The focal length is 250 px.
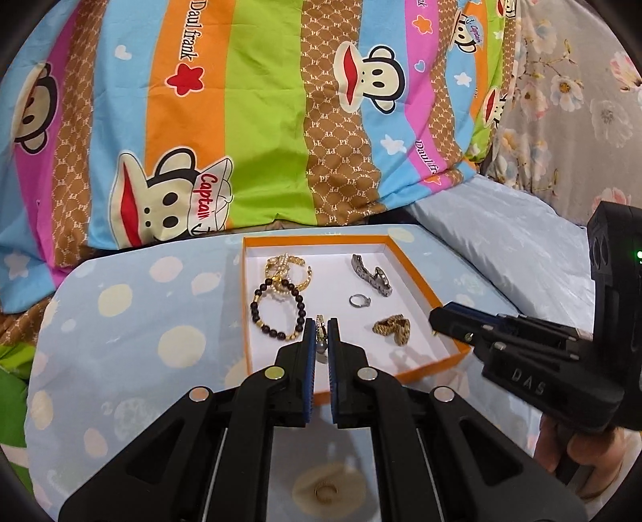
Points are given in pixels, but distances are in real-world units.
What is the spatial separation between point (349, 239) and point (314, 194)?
0.397 ft

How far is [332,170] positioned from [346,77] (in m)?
0.218

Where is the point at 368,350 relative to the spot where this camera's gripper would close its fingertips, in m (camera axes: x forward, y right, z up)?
(0.098, 0.048, -0.053)

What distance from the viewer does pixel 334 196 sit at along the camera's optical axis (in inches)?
17.46

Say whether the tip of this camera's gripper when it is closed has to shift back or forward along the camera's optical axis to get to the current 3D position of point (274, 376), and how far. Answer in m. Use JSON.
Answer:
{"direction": "back", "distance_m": 0.054}

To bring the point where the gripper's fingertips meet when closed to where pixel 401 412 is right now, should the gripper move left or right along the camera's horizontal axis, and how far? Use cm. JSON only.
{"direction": "right", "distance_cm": 2.4}

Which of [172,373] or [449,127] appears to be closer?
[172,373]

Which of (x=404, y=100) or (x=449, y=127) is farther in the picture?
(x=449, y=127)

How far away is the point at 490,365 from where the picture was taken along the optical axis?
91 millimetres

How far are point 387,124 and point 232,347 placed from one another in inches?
20.94

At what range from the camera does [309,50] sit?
363 mm

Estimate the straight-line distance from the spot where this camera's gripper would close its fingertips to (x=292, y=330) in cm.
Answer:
11.4

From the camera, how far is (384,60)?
1.418ft

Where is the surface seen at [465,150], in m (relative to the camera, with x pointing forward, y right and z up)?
(0.613, 0.447, 0.340)

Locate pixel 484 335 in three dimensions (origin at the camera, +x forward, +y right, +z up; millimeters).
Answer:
(115, 95, -44)

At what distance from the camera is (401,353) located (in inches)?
8.99

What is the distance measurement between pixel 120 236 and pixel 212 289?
0.203 m

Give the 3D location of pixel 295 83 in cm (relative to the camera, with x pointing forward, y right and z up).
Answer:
(37.3, -4.6, 32.8)

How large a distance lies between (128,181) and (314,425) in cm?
38.2

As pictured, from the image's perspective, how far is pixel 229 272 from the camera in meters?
0.284

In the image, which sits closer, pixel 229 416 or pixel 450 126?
pixel 229 416

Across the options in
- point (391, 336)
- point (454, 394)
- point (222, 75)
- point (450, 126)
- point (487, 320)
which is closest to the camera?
point (454, 394)

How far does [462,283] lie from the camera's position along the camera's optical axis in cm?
33.4

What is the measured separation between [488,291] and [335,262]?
0.822ft

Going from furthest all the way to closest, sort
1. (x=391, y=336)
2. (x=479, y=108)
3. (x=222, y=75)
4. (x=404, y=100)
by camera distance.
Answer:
(x=479, y=108) → (x=404, y=100) → (x=222, y=75) → (x=391, y=336)

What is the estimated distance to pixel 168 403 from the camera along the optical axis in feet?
0.493

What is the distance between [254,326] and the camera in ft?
0.753
